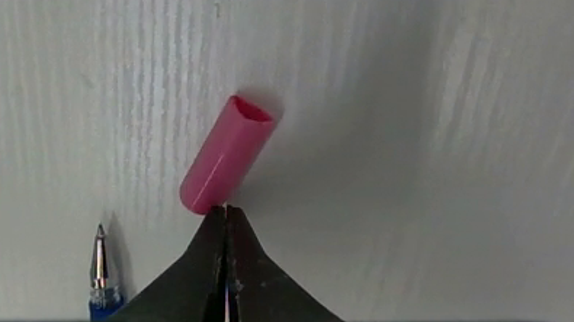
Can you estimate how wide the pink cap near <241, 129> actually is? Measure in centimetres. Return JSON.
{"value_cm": 1.4}
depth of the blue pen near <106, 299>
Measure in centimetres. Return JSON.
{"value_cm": 16.7}
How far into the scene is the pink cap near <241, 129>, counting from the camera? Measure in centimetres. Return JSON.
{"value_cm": 14.0}
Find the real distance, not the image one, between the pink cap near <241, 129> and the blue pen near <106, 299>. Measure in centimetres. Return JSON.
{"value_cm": 6.9}
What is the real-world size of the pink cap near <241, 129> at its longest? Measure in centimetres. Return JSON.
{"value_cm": 3.3}
